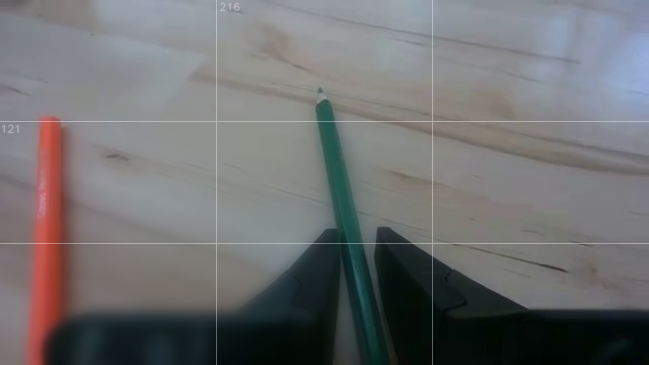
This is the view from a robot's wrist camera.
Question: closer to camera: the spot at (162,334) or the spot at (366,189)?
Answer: spot at (162,334)

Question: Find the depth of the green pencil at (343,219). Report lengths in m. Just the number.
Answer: 0.111

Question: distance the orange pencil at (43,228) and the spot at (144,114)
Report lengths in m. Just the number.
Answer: 0.062

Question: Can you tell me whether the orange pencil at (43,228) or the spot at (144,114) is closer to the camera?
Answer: orange pencil at (43,228)

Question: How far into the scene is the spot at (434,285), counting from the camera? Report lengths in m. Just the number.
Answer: 0.067

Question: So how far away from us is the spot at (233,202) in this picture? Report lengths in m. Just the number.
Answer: 0.122

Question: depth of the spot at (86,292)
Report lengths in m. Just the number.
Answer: 0.106

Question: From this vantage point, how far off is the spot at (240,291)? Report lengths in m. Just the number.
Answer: 0.104

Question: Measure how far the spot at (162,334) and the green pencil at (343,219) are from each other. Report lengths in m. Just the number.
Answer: 0.080

